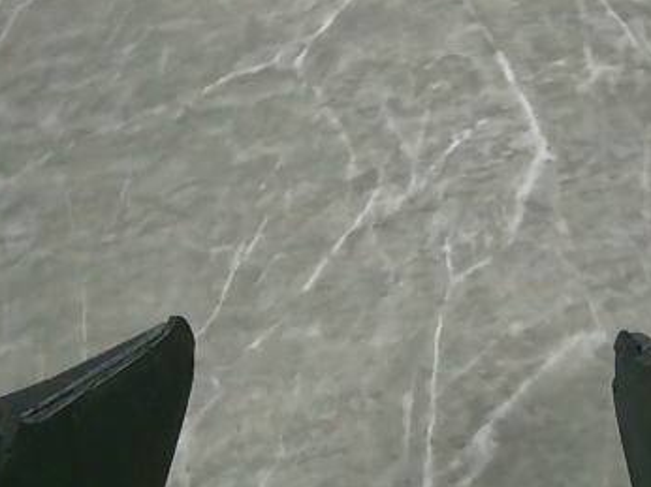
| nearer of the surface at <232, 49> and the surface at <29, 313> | The surface at <29, 313> |
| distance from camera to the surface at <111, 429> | 12 cm |
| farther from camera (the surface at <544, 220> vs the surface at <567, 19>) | The surface at <567, 19> |
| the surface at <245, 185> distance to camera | 47 cm |
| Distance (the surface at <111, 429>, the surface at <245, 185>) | 36 cm |
